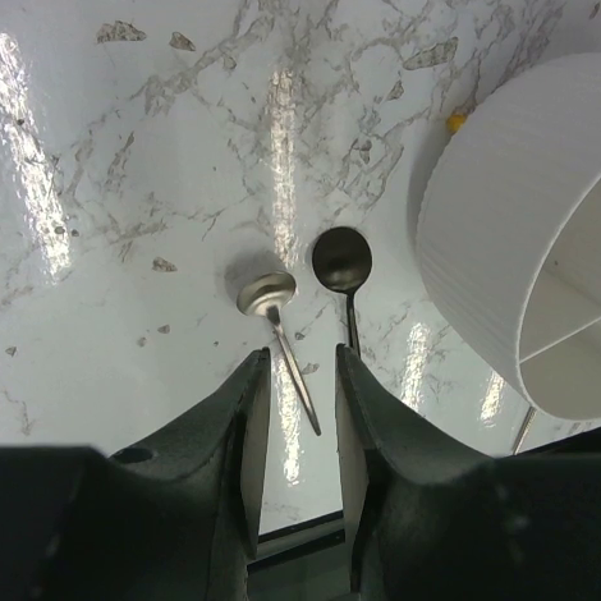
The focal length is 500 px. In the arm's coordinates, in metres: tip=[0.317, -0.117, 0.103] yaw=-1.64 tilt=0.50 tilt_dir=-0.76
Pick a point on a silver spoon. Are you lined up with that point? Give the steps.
Silver spoon: pixel (269, 293)
Going straight down, the gripper lands at: (233, 243)
Gap right in the picture ≈ 0.013 m
Gap up in the picture ≈ -0.023 m
Picture right, in the arm's axes = (cos(yaw), sin(yaw)) = (cos(-1.64), sin(-1.64)) = (-0.069, -0.998)
Picture up, in the arm's axes = (-sin(yaw), cos(yaw)) = (0.998, -0.069)
Move = gap right × picture right + gap up × picture up = 0.013 × (-0.069, -0.998) + (-0.023) × (0.998, -0.069) = (-0.024, -0.011) m
Goal = tip + move = (0.317, -0.117) + (-0.024, -0.011) = (0.293, -0.128) m
Distance to move = √((-0.024)² + (-0.011)²) = 0.026 m
Lined up (within 0.02 m)? 0.026 ≥ 0.02, so no
